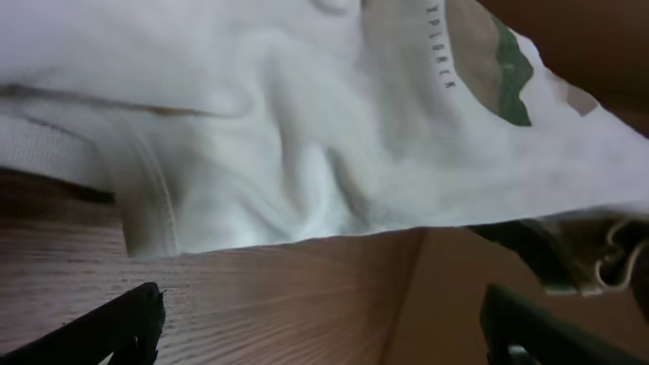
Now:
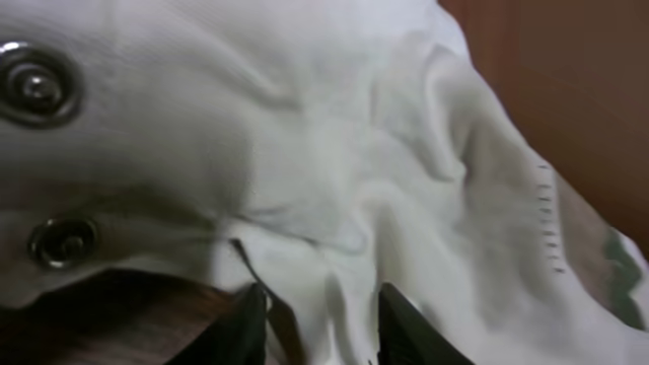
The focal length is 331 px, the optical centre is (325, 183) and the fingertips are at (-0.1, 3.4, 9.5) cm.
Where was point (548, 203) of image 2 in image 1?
[436, 13]
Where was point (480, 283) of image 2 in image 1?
[382, 118]
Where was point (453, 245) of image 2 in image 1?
[355, 86]
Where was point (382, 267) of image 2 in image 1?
[284, 124]
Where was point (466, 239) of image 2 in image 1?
[366, 75]
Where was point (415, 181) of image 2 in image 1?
[306, 23]
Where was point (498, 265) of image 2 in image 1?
[396, 94]
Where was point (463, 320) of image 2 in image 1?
[369, 159]
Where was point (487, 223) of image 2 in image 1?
[383, 51]
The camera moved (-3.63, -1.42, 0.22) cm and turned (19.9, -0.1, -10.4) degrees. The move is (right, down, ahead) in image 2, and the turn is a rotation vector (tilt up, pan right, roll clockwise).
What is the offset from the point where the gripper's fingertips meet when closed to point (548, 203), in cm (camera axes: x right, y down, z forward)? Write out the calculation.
Same point in image 1: (436, 13)
Lens distortion: small
With the camera's turn undone = (436, 13) rotated by (-19.9, 0.1, 10.4) degrees = (442, 160)
Disparity in x = 442 - 548 = -106 px
Pixels from centre = 442 - 325 = 117 px
Depth = (focal length * move right - pixels from centre * move ahead) / disparity = (331 * (-3.63) - 117 * 0.22) / (-106) = (-1201.53 - 25.74) / (-106) = -1227.27 / (-106) = 11.6 cm
Right of the camera = (x - centre x) * depth / focal length = (548 - 325) * 11.6 / 331 = 7.8 cm
Down from the camera = (y - centre y) * depth / focal length = (203 - 183) * 11.6 / 331 = 0.7 cm
Offset = (right, down, depth) - fingertips = (7.8, 0.7, 11.6) - (-0.1, 3.4, 9.5) = (7.9, -2.7, 2.1) cm
Would closing now pinch that exact spot? no
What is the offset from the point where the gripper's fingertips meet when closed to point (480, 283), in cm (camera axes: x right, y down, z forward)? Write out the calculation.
Same point in image 1: (382, 118)
Lens distortion: small
With the camera's turn undone = (382, 118) rotated by (-19.9, 0.1, 10.4) degrees = (383, 245)
Disparity in x = 383 - 480 = -97 px
Pixels from centre = 383 - 325 = 58 px
Depth = (focal length * move right - pixels from centre * move ahead) / disparity = (331 * (-3.63) - 58 * 0.22) / (-97) = (-1201.53 - 12.76) / (-97) = -1214.29 / (-97) = 12.5 cm
Right of the camera = (x - centre x) * depth / focal length = (480 - 325) * 12.5 / 331 = 5.9 cm
Down from the camera = (y - centre y) * depth / focal length = (283 - 183) * 12.5 / 331 = 3.8 cm
Offset = (right, down, depth) - fingertips = (5.9, 3.8, 12.5) - (-0.1, 3.4, 9.5) = (6.0, 0.4, 3.0) cm
Would closing now pinch that exact spot? no
